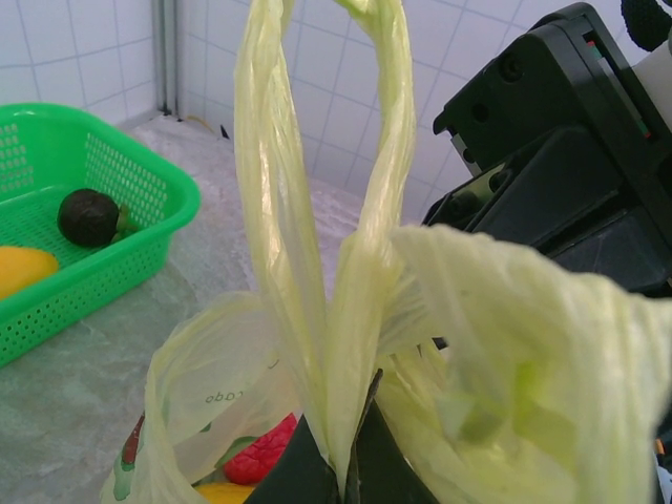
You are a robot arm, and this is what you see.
What's the distance to the spot at (x=55, y=449) from the camera position? Use a full sentence.
The range from the camera to the spot at (x=55, y=449) is 30.7 centimetres.
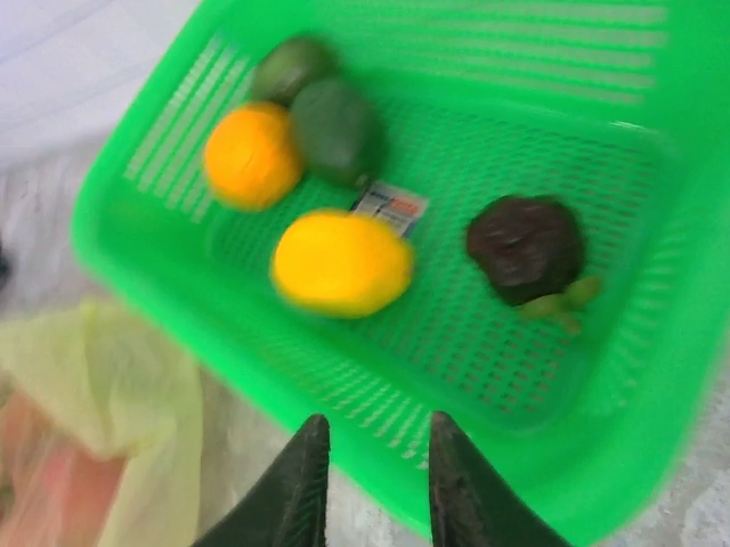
What's the distance to the spot at (x=484, y=342) from the camera position? Use a full sentence.
The range from the camera to the spot at (x=484, y=342) is 25.3 centimetres.
